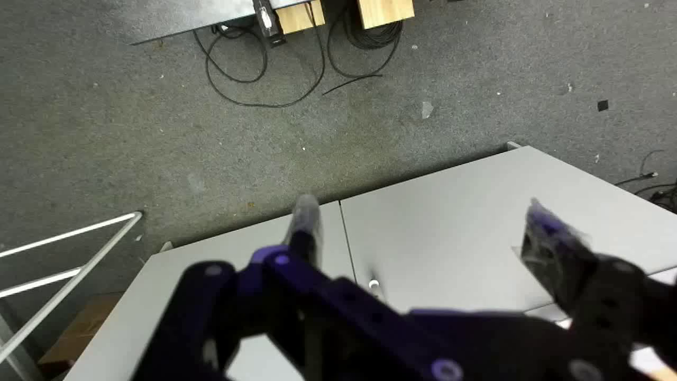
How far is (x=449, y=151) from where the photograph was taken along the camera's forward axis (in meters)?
1.332

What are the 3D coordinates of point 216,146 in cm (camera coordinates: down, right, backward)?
(-14.8, -41.1, -128.4)

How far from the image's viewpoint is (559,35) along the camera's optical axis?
49.05 inches

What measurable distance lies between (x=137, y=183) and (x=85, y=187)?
17.8 centimetres

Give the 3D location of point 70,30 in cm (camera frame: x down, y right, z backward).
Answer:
(-48.1, -81.2, -116.5)

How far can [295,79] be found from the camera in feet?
4.057

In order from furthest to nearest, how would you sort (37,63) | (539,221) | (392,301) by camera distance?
(37,63) > (392,301) > (539,221)

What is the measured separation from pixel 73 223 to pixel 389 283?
1.201 metres

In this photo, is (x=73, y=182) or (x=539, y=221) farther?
(x=73, y=182)

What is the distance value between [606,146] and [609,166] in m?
0.076

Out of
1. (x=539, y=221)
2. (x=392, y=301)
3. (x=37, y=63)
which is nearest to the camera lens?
(x=539, y=221)

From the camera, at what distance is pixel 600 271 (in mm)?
116

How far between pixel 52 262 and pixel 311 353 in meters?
1.688

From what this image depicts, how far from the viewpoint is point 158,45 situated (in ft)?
3.895

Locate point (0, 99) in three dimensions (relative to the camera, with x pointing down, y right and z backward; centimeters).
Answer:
(-28.6, -106.6, -121.7)

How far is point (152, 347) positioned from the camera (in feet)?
0.266

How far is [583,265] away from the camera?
4.89 inches

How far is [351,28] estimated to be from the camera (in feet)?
3.952

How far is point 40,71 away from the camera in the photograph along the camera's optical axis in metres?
1.197

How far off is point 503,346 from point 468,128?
4.307 feet

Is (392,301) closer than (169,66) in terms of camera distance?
Yes

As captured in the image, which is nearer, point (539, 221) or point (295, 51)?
point (539, 221)

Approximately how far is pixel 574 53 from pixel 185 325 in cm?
150.1
